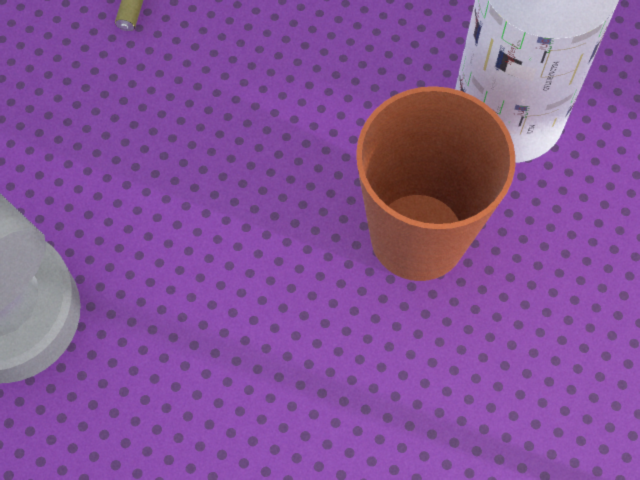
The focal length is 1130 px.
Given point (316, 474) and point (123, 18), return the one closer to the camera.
point (316, 474)
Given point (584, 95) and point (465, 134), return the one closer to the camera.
point (465, 134)
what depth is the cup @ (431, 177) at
about 71 cm
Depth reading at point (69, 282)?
about 68 cm
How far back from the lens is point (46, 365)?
about 68 cm
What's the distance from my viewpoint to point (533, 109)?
about 68 cm
